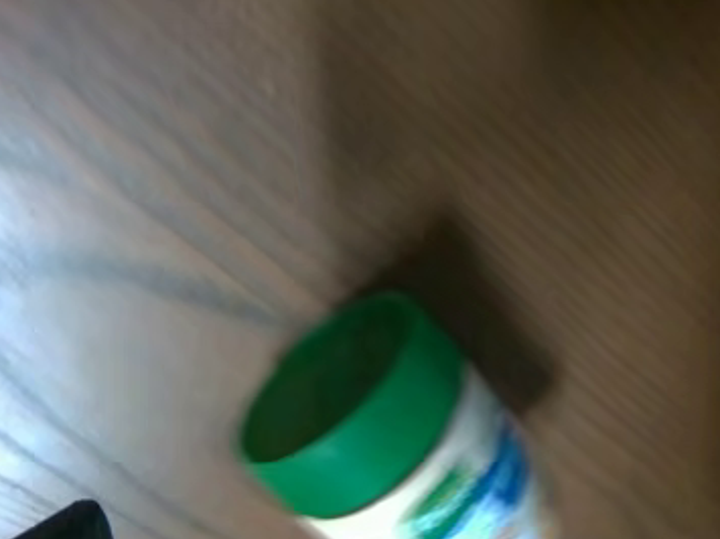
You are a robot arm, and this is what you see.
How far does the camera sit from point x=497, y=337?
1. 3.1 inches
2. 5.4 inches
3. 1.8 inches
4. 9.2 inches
4
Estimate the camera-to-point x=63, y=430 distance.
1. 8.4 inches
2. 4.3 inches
1
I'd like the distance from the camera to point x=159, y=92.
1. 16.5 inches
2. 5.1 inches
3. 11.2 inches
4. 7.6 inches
4
